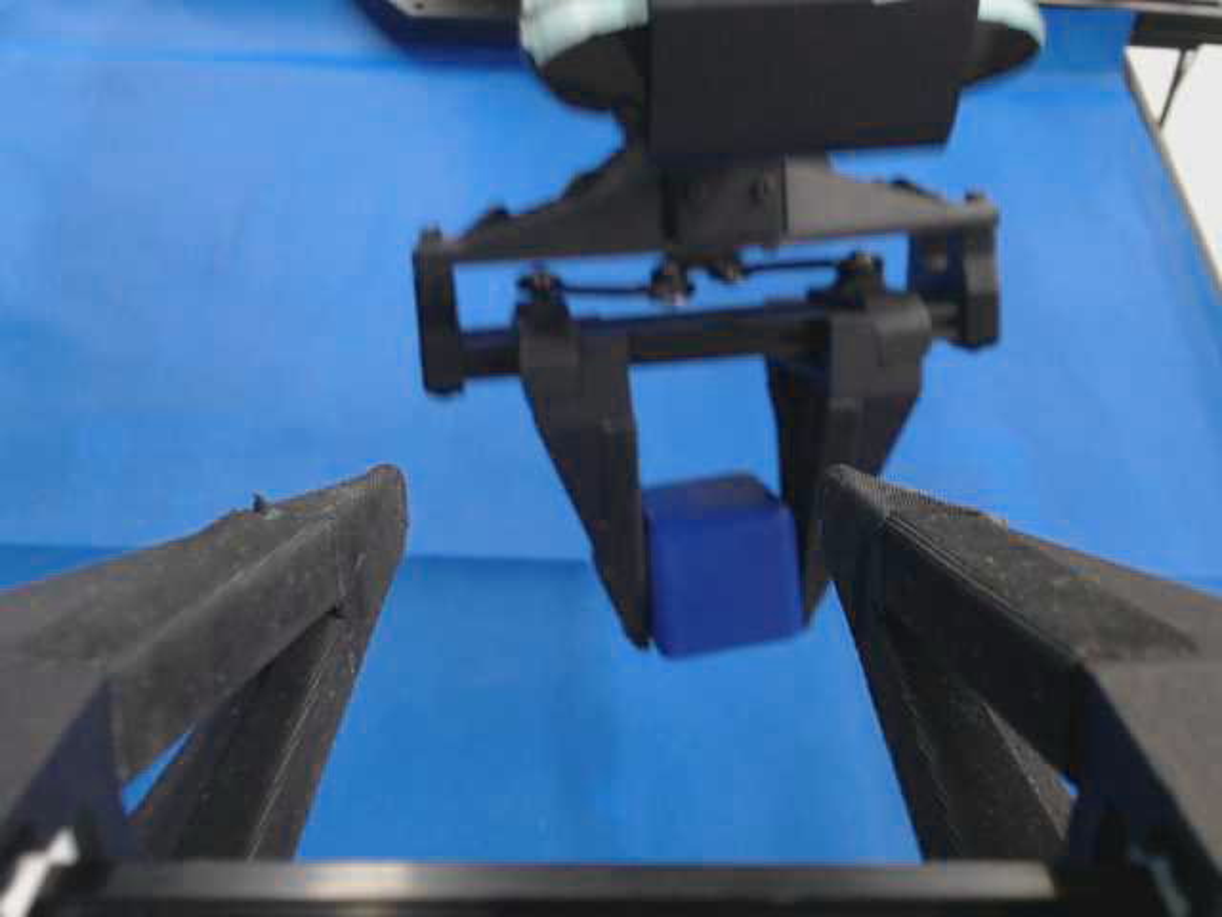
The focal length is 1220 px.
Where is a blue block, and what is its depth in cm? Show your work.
Location: (722, 543)
Endpoints: (715, 478), (730, 646)
Span in the image = √((730 - 715)² + (646 - 478)²) = 169 px
Actual span ≈ 4.3 cm
Distance from the camera = focal length · actual span / span in the image = 1220 · 4.3 / 169 = 31.0 cm
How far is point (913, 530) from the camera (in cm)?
13.0
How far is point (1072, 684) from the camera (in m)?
0.092
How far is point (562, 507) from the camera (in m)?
0.440
